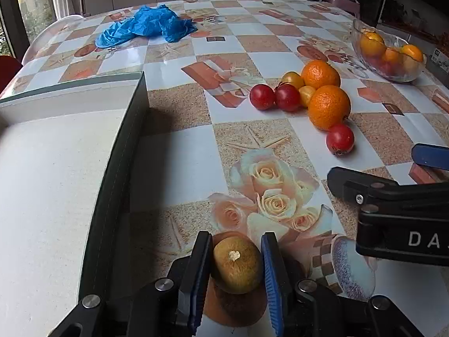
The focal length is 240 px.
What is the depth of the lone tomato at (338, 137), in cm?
17.0
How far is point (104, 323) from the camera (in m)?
0.060
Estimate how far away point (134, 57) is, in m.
0.261
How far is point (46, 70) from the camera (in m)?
0.255
